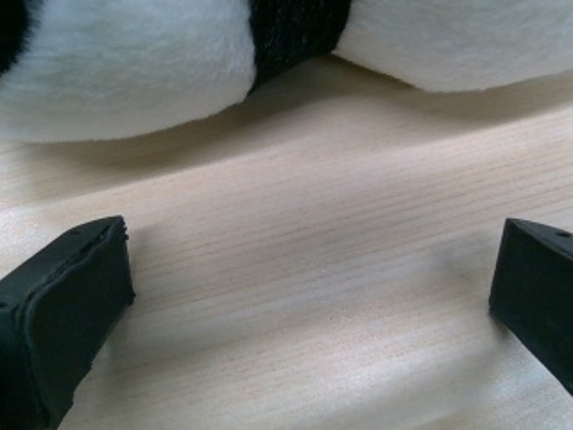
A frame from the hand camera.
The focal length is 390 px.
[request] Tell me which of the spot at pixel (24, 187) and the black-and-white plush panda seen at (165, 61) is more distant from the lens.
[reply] the spot at pixel (24, 187)
